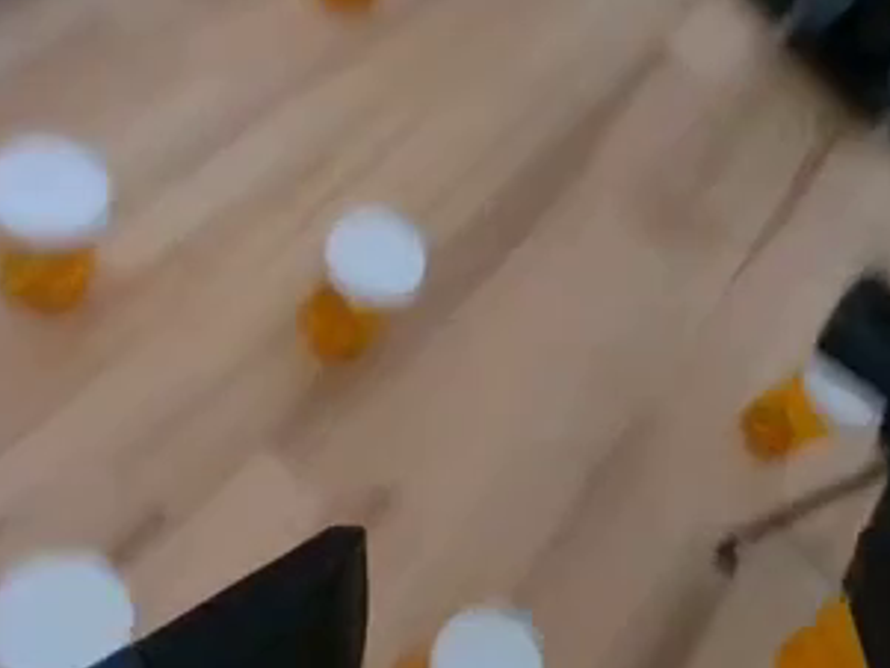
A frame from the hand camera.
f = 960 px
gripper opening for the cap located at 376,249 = 0.044 m
